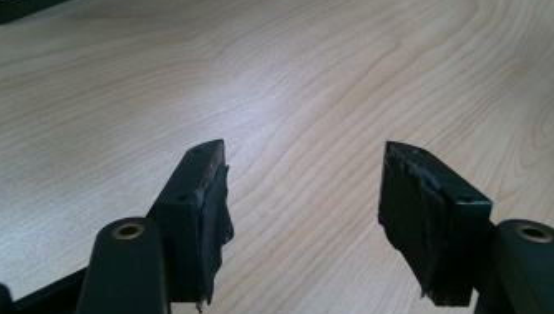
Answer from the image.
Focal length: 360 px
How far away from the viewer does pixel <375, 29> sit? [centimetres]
26.2 centimetres or so.
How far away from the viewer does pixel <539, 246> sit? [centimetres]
6.3 centimetres or so.
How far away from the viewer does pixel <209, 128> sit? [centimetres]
18.0 centimetres or so.
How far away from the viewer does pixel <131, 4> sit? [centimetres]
18.7 centimetres or so.
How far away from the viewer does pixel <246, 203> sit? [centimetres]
17.4 centimetres or so.
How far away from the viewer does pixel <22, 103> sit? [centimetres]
14.8 centimetres or so.
